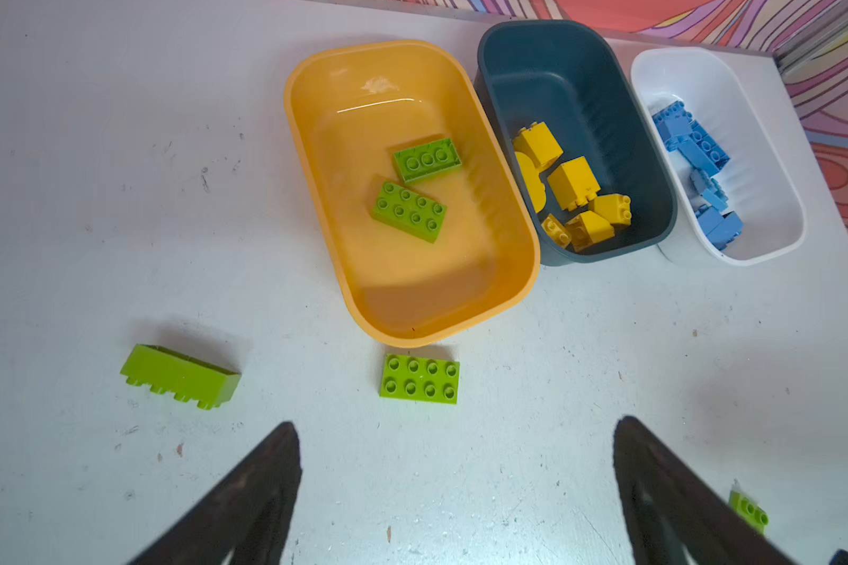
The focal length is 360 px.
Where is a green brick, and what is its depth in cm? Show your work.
Pixel: (404, 211)
Edges: (377, 198), (441, 226)
Apparent span = √((441 − 377)² + (226 − 198)²) = 70 px
True span ≈ 6.2 cm
Distance = focal length × true span / apparent span = 360 × 6.2 / 70 = 31.9 cm
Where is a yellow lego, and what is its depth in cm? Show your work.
Pixel: (574, 184)
Edges: (563, 163), (584, 204)
Apparent span = √((584 − 563)² + (204 − 163)²) = 46 px
True span ≈ 4.6 cm
Distance = focal length × true span / apparent span = 360 × 4.6 / 46 = 36.0 cm
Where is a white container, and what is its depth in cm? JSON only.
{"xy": [687, 73], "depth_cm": 45.4}
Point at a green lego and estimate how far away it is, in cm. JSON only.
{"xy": [158, 367], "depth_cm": 24.3}
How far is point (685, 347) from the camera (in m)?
0.383
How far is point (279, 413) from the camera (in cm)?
27.8
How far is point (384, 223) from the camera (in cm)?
33.9
